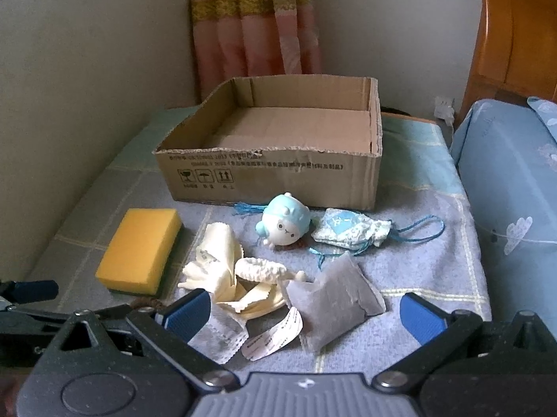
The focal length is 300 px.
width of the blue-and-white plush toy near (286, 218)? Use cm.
5.4 cm
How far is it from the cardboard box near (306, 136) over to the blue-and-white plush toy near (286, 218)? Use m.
0.187 m
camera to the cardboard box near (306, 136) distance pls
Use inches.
16.3 in
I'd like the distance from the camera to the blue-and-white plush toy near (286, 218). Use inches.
10.8 in
